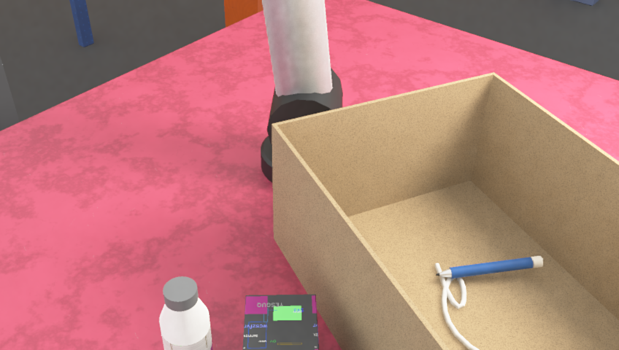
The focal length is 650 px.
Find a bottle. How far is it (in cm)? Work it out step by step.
Position in the image: (184, 317)
Edges: (160, 317), (207, 311)
Size in the image = √((207 − 160)² + (317 − 311)²) = 47 px
Actual size ≈ 4.2 cm
Depth = focal length × actual size ÷ size in the image = 650 × 4.2 ÷ 47 = 58.1 cm
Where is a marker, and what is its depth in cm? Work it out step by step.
Position in the image: (493, 267)
Edges: (436, 274), (542, 261)
Size in the image = √((542 − 436)² + (274 − 261)²) = 107 px
Actual size ≈ 12.3 cm
Depth = focal length × actual size ÷ size in the image = 650 × 12.3 ÷ 107 = 74.7 cm
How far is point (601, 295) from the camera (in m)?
0.73
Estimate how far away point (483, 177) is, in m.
0.88
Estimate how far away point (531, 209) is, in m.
0.81
